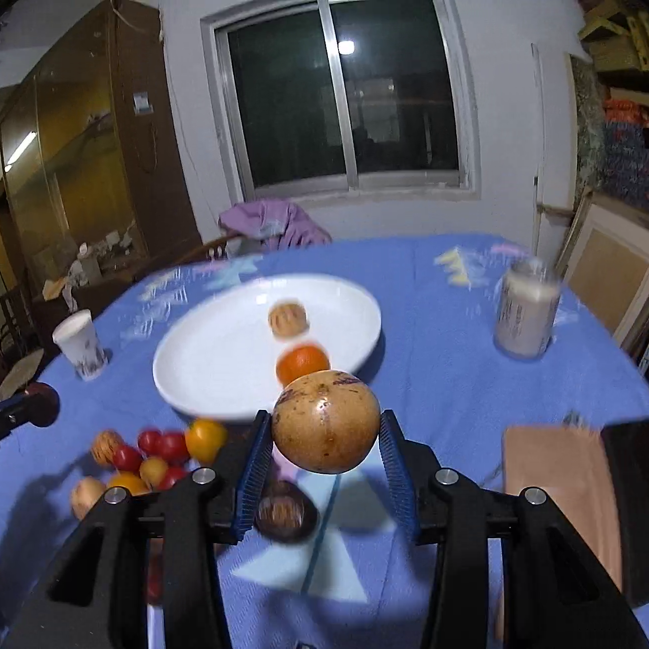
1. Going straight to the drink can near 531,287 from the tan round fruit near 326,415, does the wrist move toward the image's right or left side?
Right
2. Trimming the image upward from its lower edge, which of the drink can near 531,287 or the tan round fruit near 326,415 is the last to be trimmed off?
The drink can
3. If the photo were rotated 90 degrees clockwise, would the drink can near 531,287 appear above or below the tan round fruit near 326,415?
Below
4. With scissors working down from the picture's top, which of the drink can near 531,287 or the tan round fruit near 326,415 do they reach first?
The drink can
